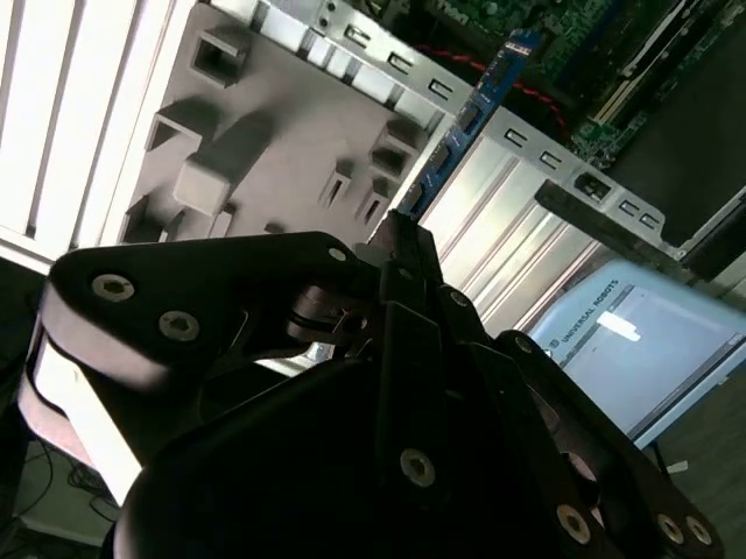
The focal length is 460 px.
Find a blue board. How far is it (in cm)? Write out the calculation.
Position in the image: (501, 75)
Edge pixels: (409, 215), (529, 32)
Size in the image = √((529 − 409)² + (215 − 32)²) = 219 px
True size ≈ 7.7 cm
Distance = focal length × true size / size in the image = 460 × 7.7 / 219 = 16.2 cm
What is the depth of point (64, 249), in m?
0.449
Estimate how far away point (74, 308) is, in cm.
6.8
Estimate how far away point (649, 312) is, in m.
0.446
